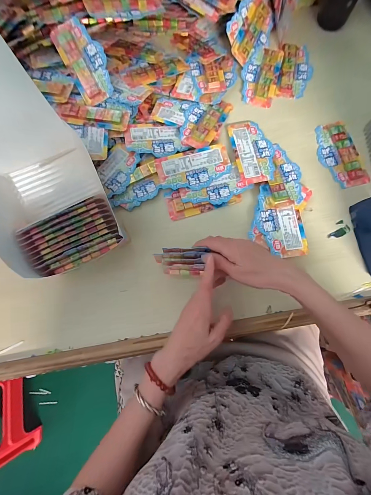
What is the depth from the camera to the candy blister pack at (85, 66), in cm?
46.7
